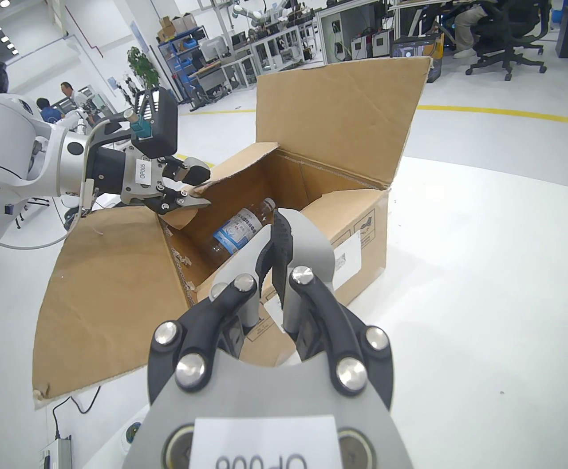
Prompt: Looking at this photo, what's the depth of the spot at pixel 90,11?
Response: About 424 cm.

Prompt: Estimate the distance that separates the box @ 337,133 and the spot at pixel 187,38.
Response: About 591 cm.

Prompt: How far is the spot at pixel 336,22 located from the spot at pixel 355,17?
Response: About 26 cm.

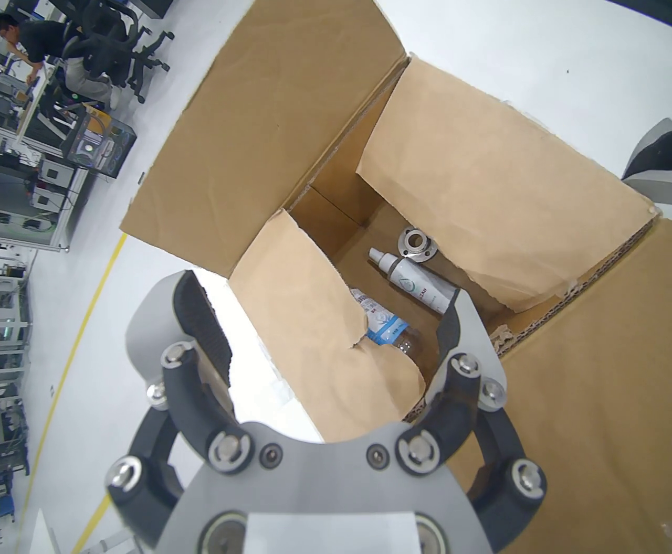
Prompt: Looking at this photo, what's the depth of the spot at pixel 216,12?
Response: About 180 cm.

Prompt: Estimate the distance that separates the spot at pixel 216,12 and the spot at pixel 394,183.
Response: About 271 cm.

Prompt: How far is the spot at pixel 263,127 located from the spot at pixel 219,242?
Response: About 12 cm.

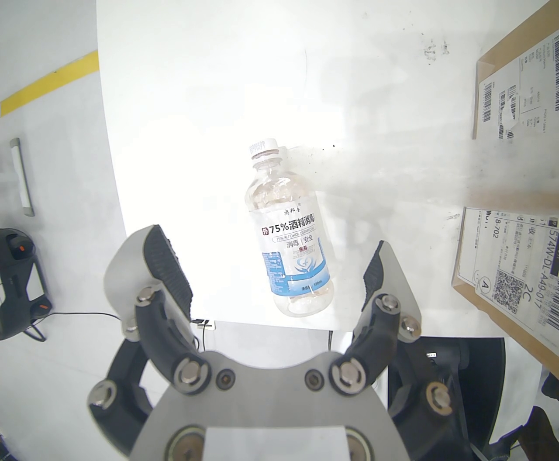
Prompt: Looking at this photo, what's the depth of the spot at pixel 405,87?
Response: About 20 cm.

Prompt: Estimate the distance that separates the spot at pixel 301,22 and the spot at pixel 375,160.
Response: About 16 cm.

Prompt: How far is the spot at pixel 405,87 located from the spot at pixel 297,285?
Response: About 22 cm.

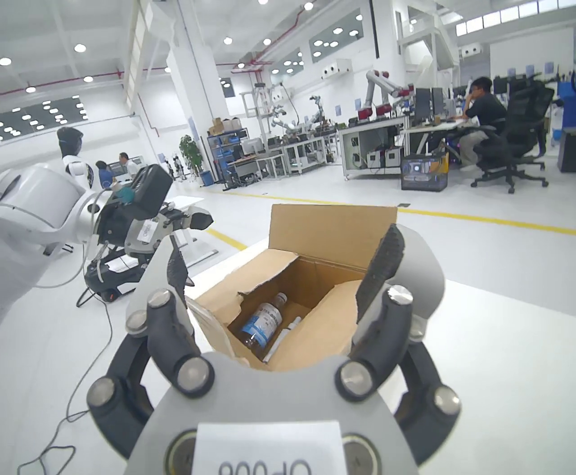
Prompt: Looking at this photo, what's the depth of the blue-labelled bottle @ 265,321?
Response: About 46 cm.

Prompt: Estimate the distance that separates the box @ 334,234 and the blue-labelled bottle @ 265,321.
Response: About 24 cm.

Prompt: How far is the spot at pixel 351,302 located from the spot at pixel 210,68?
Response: About 618 cm.

